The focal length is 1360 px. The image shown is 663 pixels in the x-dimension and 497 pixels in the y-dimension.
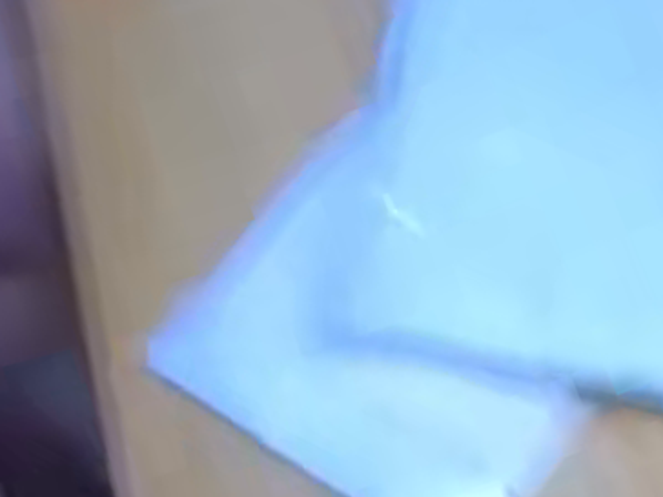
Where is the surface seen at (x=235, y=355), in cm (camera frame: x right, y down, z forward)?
(-3.1, 3.5, 45.1)

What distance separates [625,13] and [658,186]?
74mm

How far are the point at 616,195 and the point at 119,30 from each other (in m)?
0.301

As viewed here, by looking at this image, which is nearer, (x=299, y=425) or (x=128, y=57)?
(x=299, y=425)

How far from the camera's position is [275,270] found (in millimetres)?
469

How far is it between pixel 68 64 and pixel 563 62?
0.285 metres

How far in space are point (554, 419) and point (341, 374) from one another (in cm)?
7.1

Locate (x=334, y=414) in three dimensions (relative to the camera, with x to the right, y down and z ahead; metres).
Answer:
(0.001, 0.053, 0.442)

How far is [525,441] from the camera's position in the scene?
441mm

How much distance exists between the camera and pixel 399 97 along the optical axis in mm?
512

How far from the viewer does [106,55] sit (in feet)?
2.260

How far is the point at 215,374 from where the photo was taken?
450 mm

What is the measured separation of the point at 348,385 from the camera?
1.463 feet

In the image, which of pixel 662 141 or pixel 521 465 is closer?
pixel 521 465

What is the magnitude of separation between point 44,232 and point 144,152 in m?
0.072

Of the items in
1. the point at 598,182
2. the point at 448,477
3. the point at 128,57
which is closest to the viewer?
the point at 448,477

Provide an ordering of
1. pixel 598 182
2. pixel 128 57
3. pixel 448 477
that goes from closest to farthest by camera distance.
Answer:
1. pixel 448 477
2. pixel 598 182
3. pixel 128 57

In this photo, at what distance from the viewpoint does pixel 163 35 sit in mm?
686

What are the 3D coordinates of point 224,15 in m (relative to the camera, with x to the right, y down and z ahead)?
(-0.054, -0.119, 0.687)

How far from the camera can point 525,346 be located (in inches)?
17.82

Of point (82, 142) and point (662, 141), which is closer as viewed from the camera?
point (662, 141)

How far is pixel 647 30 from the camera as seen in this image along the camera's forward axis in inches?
20.15

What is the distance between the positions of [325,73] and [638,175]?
0.890 feet
